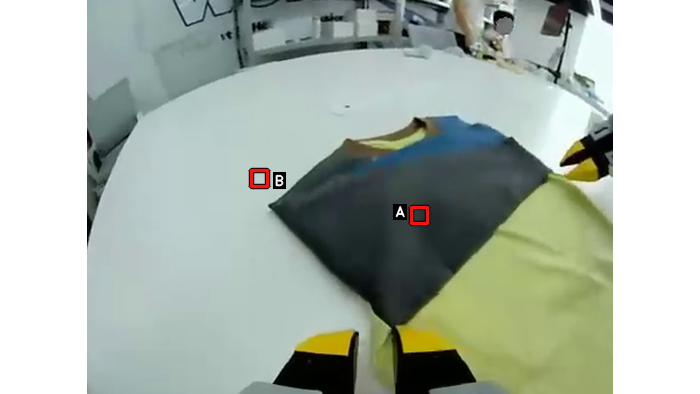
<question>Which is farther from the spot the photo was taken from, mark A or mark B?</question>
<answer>mark B</answer>
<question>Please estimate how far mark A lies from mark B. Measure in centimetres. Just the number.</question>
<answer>17.0</answer>
